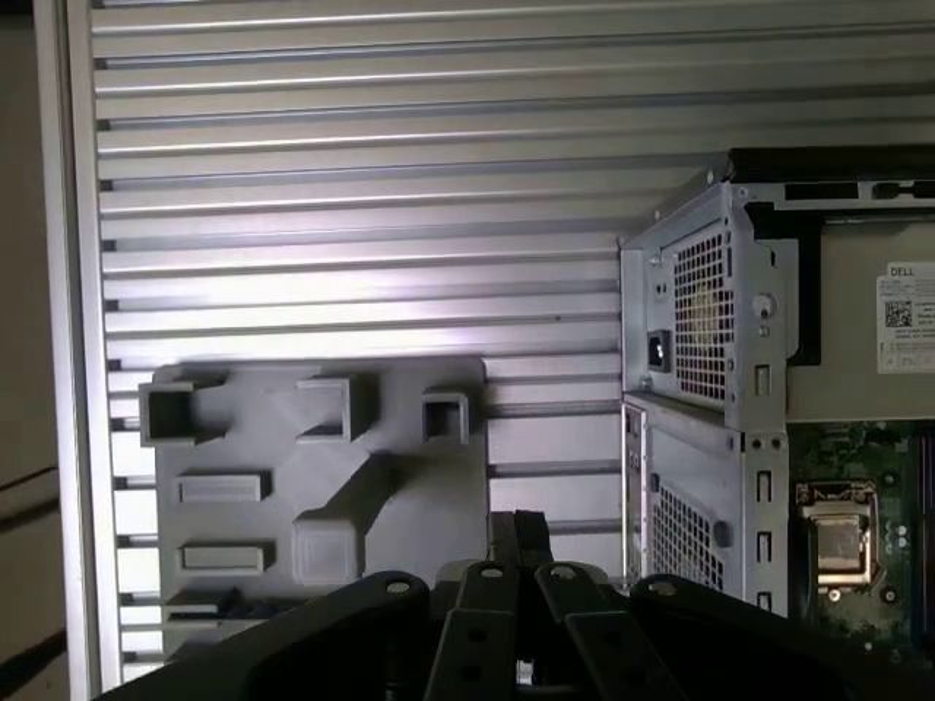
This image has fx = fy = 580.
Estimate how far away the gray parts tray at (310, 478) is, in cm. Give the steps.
Actual size ≈ 21.6 cm
Opposite edges: (159, 499), (485, 457)
Apparent size = √((485 − 159)² + (499 − 457)²) = 329 px
Distance from the camera = focal length × actual size ÷ apparent size = 580 × 21.6 ÷ 329 = 38.1 cm
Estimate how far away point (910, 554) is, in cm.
36.2
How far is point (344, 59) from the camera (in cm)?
37.2
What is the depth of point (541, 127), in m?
0.370
